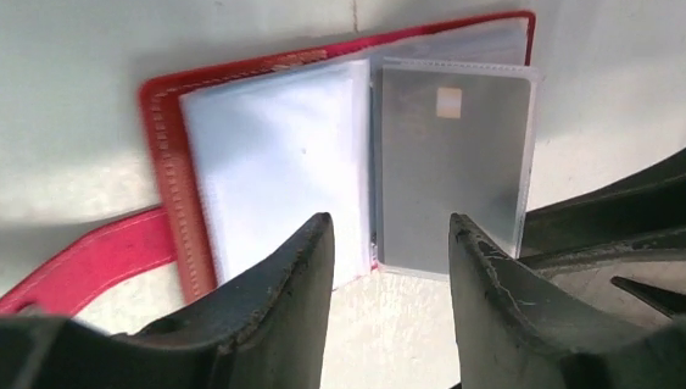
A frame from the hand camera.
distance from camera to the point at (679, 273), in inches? 6.4
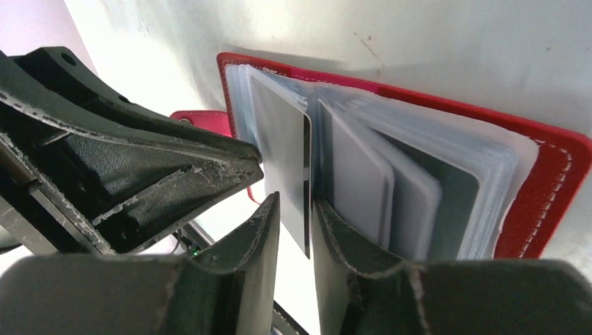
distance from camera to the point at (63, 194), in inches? 5.0
